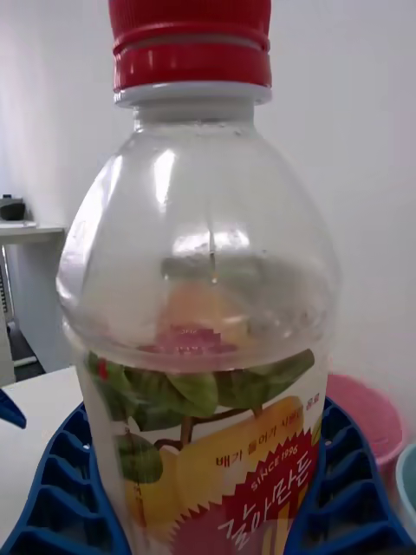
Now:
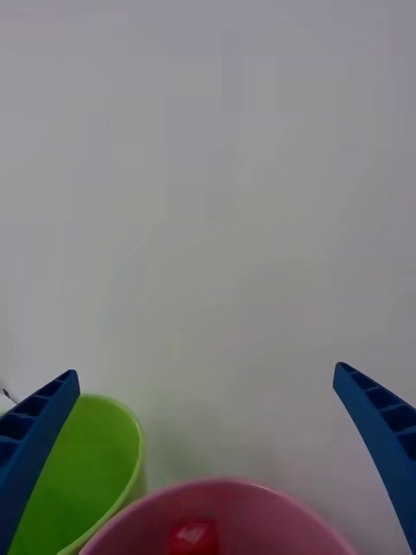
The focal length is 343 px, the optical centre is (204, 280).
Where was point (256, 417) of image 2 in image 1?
[338, 354]
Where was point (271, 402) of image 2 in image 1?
[350, 344]
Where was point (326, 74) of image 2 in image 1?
[397, 161]
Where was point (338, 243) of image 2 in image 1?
[397, 248]
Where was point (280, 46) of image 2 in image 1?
[374, 145]
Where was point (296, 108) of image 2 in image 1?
[380, 176]
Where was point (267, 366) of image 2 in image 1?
[349, 320]
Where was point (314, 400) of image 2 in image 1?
[377, 340]
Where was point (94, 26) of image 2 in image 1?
[265, 119]
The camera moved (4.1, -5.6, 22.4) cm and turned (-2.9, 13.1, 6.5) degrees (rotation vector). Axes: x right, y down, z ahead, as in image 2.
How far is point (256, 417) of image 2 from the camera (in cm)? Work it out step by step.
Same point in image 1: (338, 354)
Lens distortion: small
With the camera's turn undone = (338, 354) rotated by (2.9, -13.1, -6.5) degrees = (259, 322)
Disparity in y = 322 - 417 = -95 px
Pixels from centre = 322 - 280 = 42 px
Depth = (focal length * move down - pixels from centre * move ahead) / disparity = (343 * (-5.6) - 42 * 22.4) / (-95) = (-1920.8 - 940.8) / (-95) = -2861.6 / (-95) = 30.1 cm
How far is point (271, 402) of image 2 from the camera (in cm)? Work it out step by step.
Same point in image 1: (350, 344)
Lens distortion: small
With the camera's turn undone = (350, 344) rotated by (2.9, -13.1, -6.5) degrees = (268, 311)
Disparity in y = 311 - 402 = -91 px
Pixels from centre = 311 - 280 = 31 px
Depth = (focal length * move down - pixels from centre * move ahead) / disparity = (343 * (-5.6) - 31 * 22.4) / (-91) = (-1920.8 - 694.4) / (-91) = -2615.2 / (-91) = 28.7 cm
